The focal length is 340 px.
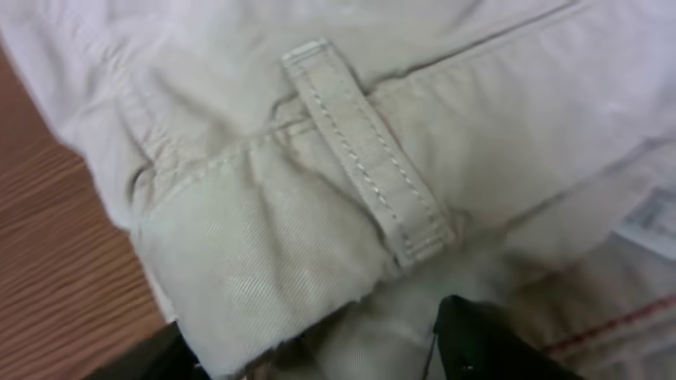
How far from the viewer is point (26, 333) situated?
159mm

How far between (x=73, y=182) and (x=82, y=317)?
70 millimetres

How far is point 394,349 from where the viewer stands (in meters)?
0.104

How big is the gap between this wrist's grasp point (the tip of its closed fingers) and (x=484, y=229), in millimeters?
53

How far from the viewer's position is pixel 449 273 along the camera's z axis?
0.350 ft

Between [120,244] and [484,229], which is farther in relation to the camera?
[120,244]

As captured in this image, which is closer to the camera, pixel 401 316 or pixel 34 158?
pixel 401 316

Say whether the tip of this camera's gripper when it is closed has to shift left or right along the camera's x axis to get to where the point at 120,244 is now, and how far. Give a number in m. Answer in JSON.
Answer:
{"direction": "left", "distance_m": 0.097}

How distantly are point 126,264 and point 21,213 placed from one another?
0.087 m

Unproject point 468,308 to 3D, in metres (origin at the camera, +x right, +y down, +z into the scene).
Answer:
(0.032, 0.029, 0.082)

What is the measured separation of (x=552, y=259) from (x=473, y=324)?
0.045m

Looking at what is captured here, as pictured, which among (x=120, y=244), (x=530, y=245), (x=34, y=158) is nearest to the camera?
(x=530, y=245)

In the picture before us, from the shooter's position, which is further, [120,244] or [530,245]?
[120,244]

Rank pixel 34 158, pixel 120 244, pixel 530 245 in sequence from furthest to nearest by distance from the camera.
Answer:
1. pixel 34 158
2. pixel 120 244
3. pixel 530 245

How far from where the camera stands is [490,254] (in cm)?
10.6

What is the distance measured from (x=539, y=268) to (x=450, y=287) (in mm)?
27

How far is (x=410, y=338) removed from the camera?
104 millimetres

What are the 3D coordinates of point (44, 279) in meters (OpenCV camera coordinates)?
(-0.141, 0.044, 0.165)

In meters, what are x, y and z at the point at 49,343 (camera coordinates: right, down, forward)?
(-0.129, 0.070, 0.153)

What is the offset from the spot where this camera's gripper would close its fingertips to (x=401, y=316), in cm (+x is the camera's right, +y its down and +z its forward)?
(2.1, 0.5, 1.1)

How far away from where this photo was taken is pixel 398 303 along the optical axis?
0.350 ft

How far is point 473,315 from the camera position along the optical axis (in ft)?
0.258

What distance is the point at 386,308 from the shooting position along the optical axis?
0.351ft

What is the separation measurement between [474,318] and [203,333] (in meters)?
0.061

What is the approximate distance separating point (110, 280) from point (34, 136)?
115 mm

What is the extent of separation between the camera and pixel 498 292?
4.10 inches
